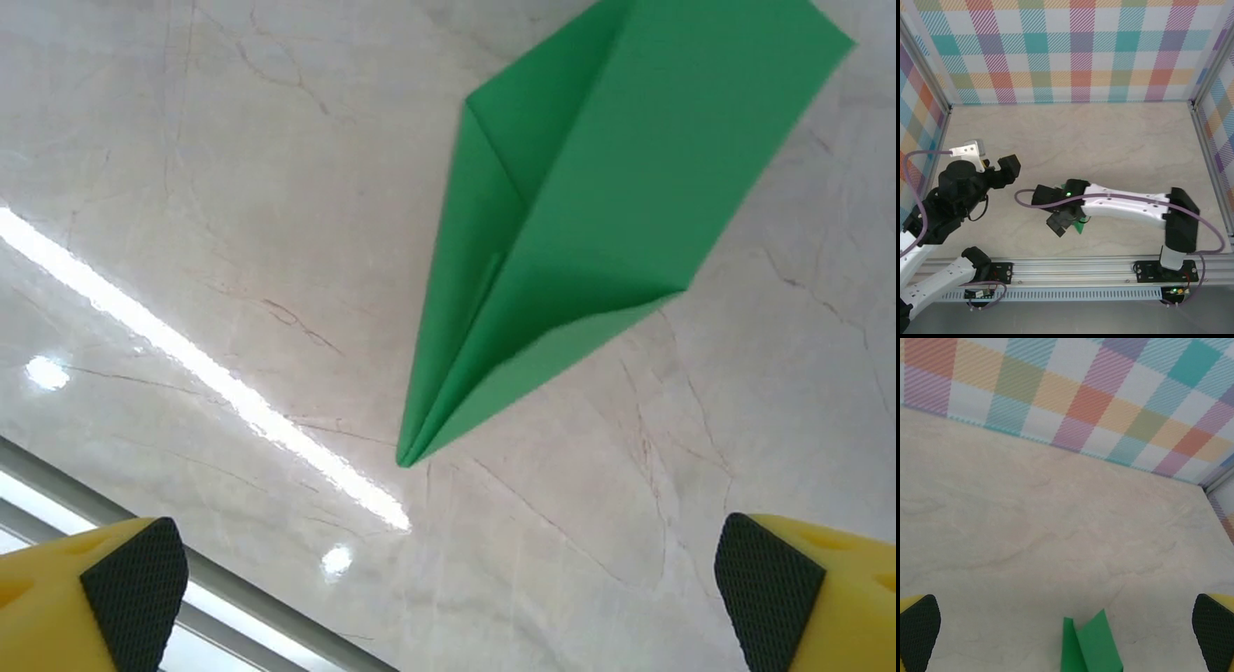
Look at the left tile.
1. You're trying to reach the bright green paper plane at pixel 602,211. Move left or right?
Right, judging by the image.
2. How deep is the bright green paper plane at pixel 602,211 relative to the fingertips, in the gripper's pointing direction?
The bright green paper plane at pixel 602,211 is 11.8 centimeters ahead.
